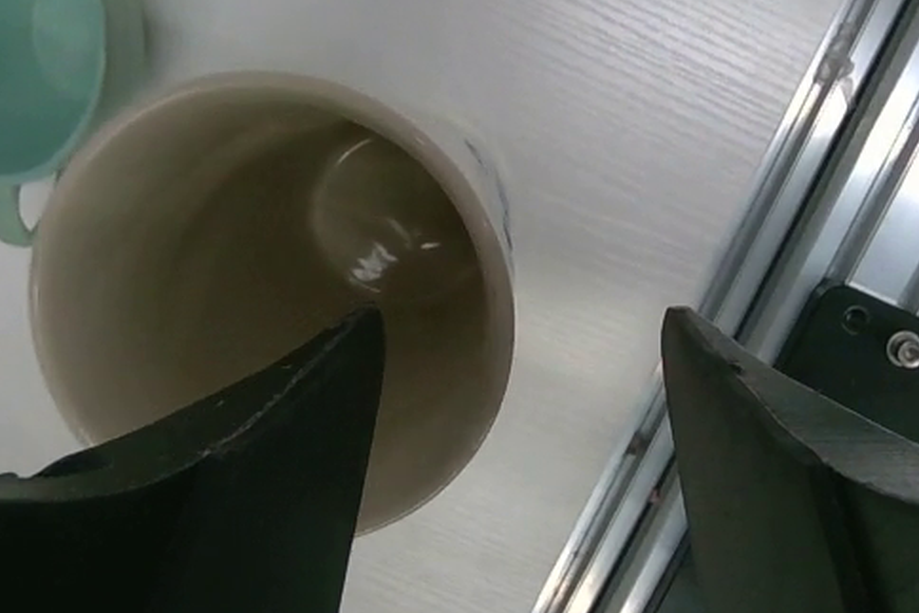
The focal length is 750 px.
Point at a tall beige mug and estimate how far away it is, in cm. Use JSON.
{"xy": [245, 207], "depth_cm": 21.5}
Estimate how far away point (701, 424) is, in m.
0.118
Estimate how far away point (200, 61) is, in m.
0.268
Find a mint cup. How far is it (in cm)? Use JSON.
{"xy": [35, 2], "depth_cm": 25.9}
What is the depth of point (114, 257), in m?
0.151
